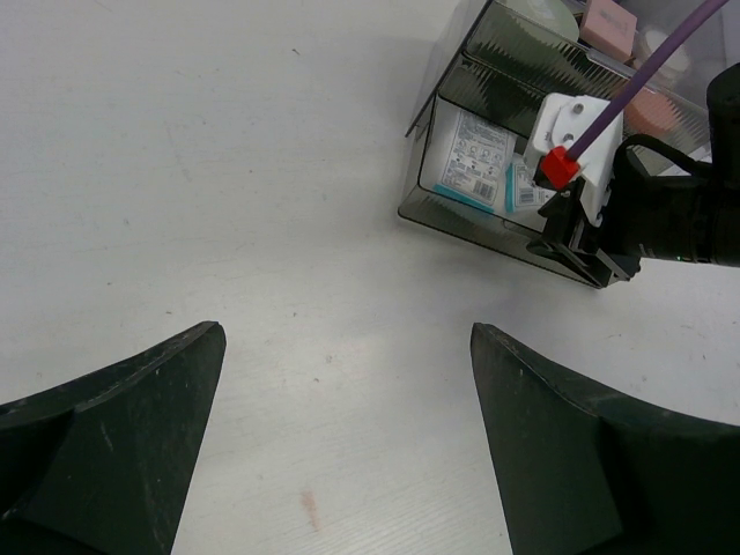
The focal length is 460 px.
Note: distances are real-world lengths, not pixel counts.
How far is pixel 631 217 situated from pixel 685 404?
279 mm

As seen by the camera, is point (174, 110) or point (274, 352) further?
point (174, 110)

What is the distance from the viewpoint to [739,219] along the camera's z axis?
0.25 m

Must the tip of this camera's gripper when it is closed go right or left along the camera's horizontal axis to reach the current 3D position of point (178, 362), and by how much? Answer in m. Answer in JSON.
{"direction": "left", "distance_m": 0.041}

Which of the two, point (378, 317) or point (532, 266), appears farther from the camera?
point (532, 266)

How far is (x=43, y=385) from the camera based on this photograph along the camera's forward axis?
11.53 inches

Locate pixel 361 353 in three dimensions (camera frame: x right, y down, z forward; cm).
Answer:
(0.0, 5.8, 37.1)

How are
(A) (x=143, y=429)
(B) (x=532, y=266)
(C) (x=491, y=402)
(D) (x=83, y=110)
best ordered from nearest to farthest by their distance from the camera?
(A) (x=143, y=429), (C) (x=491, y=402), (D) (x=83, y=110), (B) (x=532, y=266)

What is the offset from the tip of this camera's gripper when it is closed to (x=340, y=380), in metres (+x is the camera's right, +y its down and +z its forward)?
(-0.011, 0.061, 0.207)

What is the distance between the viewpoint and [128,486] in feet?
0.30

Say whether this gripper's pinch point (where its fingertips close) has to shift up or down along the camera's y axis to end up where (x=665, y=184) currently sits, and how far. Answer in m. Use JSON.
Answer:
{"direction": "up", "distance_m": 0.078}

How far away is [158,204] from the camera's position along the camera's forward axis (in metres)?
0.36

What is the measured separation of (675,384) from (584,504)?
19.44 inches

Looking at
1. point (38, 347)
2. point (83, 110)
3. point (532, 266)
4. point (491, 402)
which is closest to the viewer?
point (491, 402)

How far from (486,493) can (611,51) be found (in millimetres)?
404

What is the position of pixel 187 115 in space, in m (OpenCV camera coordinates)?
(-0.156, -0.150, 0.405)

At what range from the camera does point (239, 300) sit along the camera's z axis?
14.00 inches

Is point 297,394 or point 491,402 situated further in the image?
point 297,394

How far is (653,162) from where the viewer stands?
38.4 centimetres

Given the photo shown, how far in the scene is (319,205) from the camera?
412 millimetres

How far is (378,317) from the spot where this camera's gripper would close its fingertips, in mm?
240

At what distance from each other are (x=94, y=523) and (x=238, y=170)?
354 millimetres

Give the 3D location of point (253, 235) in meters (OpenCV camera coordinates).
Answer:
(-0.090, -0.039, 0.381)

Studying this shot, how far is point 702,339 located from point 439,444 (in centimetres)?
35.7

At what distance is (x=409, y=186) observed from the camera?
42.0cm

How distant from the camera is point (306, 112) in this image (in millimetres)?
449

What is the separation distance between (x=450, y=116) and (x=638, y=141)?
0.581ft
